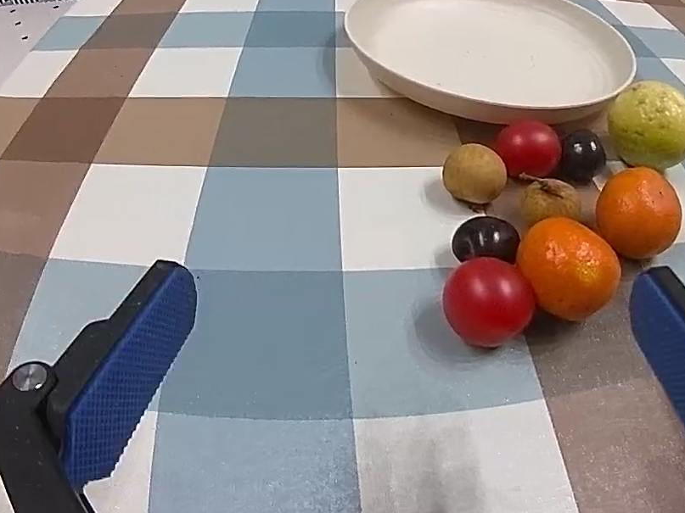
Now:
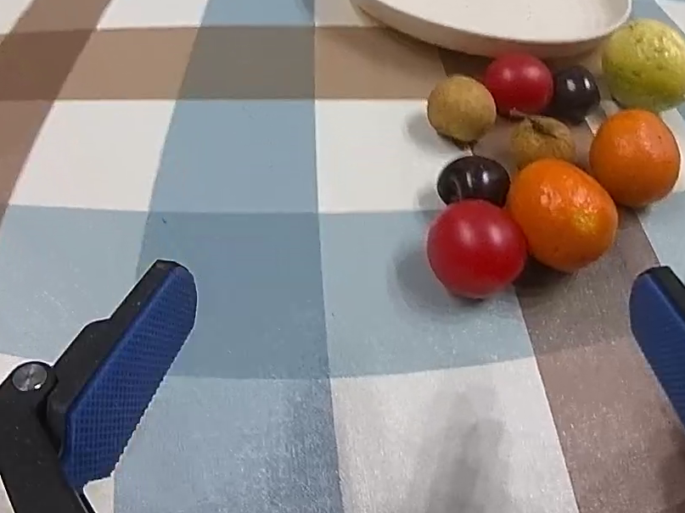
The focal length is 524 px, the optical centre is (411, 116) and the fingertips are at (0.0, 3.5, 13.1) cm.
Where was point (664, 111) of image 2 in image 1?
[668, 167]
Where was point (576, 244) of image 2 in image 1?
[580, 295]
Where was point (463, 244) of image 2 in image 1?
[475, 297]
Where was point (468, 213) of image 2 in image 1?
[480, 268]
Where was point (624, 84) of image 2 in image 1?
[628, 144]
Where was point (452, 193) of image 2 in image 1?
[466, 252]
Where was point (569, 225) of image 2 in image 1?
[572, 277]
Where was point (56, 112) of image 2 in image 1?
[92, 174]
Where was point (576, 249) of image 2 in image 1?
[580, 299]
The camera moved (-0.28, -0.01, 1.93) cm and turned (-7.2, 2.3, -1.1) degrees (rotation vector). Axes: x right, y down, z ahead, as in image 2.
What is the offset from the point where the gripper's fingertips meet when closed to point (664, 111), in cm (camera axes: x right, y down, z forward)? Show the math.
In image 1: (668, 167)
Lens distortion: too large to triangulate
Estimated depth: about 28.9 cm
Right of the camera: about 15.2 cm
Down from the camera: about -0.3 cm
Offset = (right, down, depth) - fingertips = (15.2, -0.3, 28.9) - (0.0, 3.5, 13.1) = (15.2, -3.8, 15.8) cm
Between the fingers? no
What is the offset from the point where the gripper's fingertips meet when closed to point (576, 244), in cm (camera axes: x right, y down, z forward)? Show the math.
In image 1: (580, 295)
Lens distortion: too large to triangulate
Estimated depth: about 19.0 cm
Right of the camera: about 6.3 cm
Down from the camera: about 4.9 cm
Offset = (right, down, depth) - fingertips = (6.3, 4.9, 19.0) - (0.0, 3.5, 13.1) = (6.3, 1.4, 5.9) cm
Between the fingers? no
